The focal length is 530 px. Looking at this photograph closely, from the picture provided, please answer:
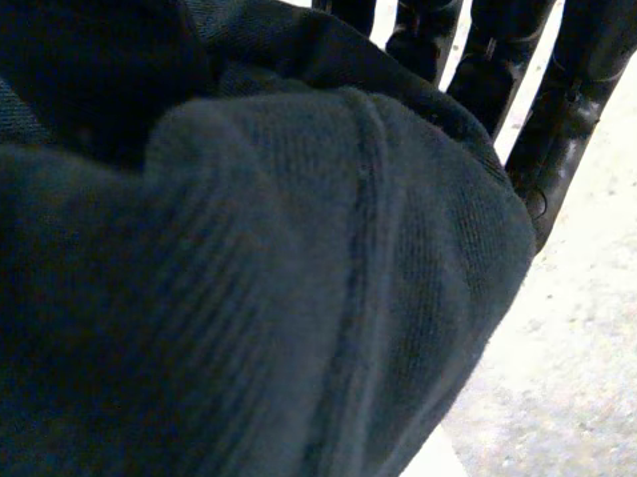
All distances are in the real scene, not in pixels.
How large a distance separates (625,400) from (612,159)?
280 millimetres

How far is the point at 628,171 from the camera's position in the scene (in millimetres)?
509

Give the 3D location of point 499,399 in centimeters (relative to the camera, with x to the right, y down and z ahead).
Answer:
(20.0, 17.8, 56.6)

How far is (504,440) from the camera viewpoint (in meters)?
0.581

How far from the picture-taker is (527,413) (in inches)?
22.56

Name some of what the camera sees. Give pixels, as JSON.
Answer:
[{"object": "cloth", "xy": [195, 332]}]

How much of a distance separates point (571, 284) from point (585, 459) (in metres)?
0.228

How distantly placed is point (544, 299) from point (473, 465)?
215 millimetres

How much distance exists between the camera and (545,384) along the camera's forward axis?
56.2 centimetres

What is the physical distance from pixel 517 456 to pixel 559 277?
0.723ft

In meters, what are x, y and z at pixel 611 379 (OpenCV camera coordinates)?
(0.329, 0.158, 0.566)

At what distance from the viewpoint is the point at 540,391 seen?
0.565 m

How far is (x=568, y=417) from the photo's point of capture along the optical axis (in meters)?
0.577

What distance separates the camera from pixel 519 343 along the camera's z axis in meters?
0.546

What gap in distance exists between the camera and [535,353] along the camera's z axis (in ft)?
1.806
